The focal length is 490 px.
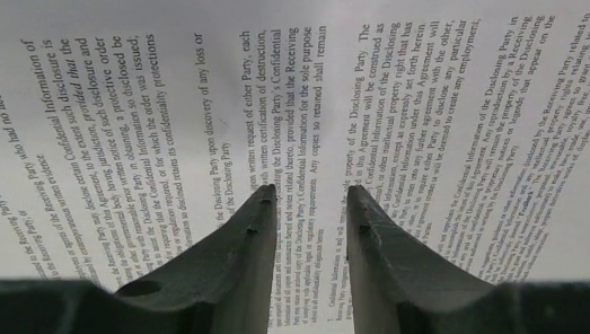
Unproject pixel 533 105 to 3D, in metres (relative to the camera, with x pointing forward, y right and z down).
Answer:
(0.171, 0.086, -0.022)

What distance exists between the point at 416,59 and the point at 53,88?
109mm

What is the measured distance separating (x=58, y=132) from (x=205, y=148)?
0.04m

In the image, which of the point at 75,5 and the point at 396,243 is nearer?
the point at 396,243

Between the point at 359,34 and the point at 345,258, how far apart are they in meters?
0.11

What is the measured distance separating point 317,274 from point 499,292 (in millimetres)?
187

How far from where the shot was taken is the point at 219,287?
7.6 cm

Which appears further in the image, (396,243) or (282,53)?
(282,53)

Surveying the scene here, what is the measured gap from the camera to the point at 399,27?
0.14 meters

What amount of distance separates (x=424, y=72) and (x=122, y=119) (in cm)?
9.7

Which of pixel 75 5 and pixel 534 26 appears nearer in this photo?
pixel 75 5

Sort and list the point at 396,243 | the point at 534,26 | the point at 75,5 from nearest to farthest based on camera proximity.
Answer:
the point at 396,243
the point at 75,5
the point at 534,26

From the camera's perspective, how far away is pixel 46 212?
0.17 meters

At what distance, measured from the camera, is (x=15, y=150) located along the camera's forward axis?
0.15 m

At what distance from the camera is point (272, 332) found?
246 mm

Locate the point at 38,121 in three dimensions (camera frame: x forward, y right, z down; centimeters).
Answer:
(14.7, -7.7, -1.4)

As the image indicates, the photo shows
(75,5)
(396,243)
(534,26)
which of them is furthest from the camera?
(534,26)

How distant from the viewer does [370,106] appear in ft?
0.53

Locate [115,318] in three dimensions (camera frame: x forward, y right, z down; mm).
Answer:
(40, -14, 12)

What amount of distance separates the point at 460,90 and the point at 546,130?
4.4cm

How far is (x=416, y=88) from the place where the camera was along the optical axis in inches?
6.27

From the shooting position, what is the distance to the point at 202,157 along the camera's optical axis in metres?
0.17

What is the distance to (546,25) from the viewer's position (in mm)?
148
